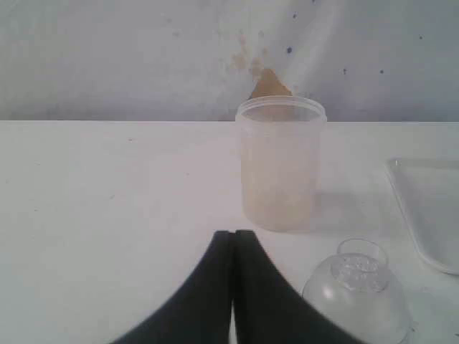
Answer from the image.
Would the gripper still be short of the frosted cup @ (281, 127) after advancing 10 centimetres in the direction it points? -> Yep
Would the tool's pointing direction hit within 4 centimetres of the frosted cup? -> Nope
